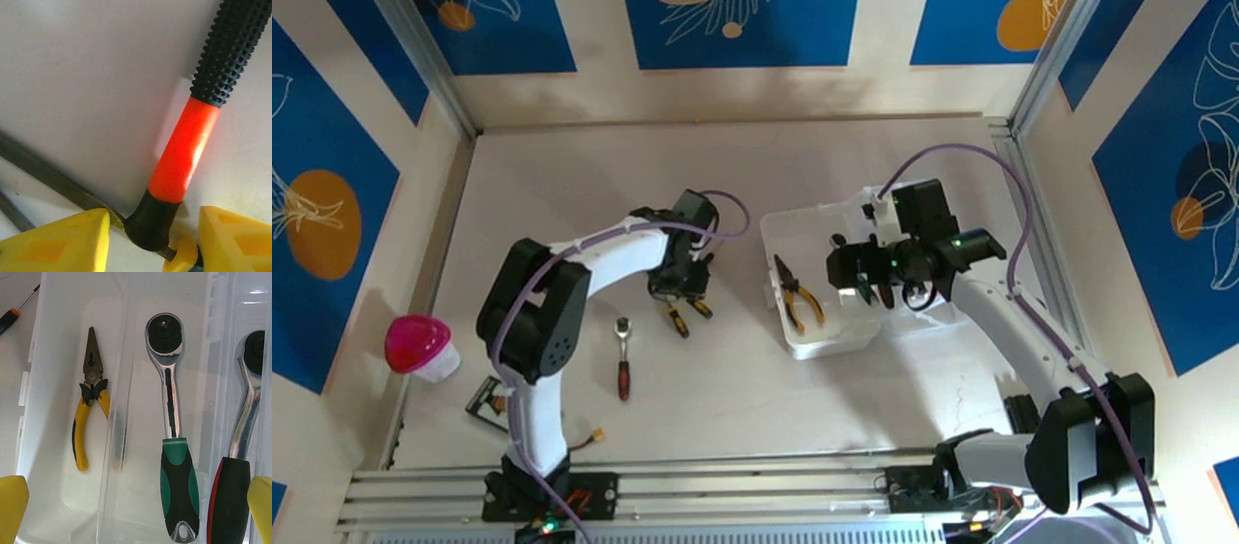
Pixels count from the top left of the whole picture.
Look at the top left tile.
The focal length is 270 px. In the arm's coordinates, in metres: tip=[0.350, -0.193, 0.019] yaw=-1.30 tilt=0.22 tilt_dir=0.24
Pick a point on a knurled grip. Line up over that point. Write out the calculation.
Knurled grip: pixel (237, 37)
Spot straight below the gripper: (153, 220)
Offset right in the image ≈ 0.023 m
Offset up in the image ≈ 0.061 m
Image right, in the arm's axes = (cos(yaw), sin(yaw)) = (cos(-1.30), sin(-1.30)) = (0.267, -0.964)
Image up, in the arm's axes = (-sin(yaw), cos(yaw)) = (0.964, 0.267)
Move = offset right × image right + offset up × image up = 0.023 × (0.267, -0.964) + 0.061 × (0.964, 0.267) = (0.065, -0.006) m
New position = tip + move = (0.350, -0.193) + (0.065, -0.006) = (0.415, -0.199) m
Distance to move = √(0.065² + (-0.006)²) = 0.065 m
Lined up to begin with (within 0.02 m)? 0.065 ≥ 0.02, so no
